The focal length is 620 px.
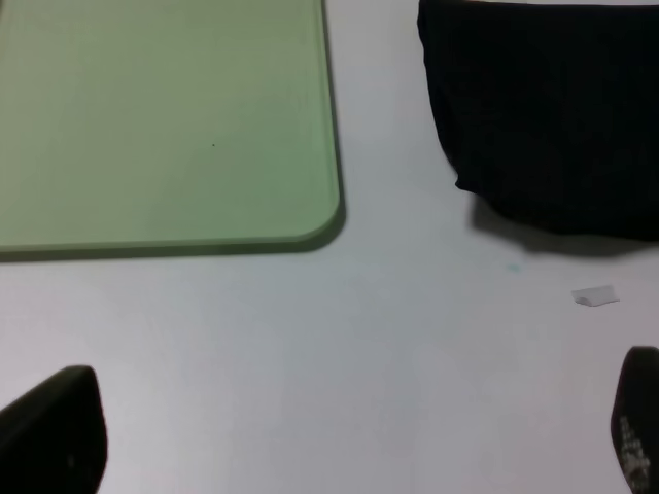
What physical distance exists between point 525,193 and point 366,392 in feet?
0.57

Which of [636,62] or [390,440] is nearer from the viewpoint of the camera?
[390,440]

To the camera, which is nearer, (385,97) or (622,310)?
(622,310)

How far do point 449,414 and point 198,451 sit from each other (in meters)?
0.14

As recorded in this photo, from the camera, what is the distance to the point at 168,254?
410 millimetres

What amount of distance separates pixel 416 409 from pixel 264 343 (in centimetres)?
9.8

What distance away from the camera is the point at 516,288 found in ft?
1.34

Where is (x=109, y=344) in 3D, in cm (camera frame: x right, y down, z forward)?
(-13.0, 6.0, 37.5)

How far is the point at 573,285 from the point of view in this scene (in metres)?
0.41

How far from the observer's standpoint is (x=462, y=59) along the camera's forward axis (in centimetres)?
47.0

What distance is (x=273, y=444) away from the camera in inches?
13.76

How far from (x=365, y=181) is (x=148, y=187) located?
0.15 m

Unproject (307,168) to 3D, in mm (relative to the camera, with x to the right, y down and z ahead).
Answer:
(-15, -54, 445)

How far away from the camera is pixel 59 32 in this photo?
501 millimetres

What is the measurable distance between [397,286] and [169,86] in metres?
0.23

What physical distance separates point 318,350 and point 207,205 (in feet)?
0.42

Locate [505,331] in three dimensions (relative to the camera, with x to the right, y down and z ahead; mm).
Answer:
(110, 55, 391)

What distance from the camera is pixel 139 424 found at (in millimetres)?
351

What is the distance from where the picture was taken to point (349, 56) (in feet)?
1.68

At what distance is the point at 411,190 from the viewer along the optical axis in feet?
1.46
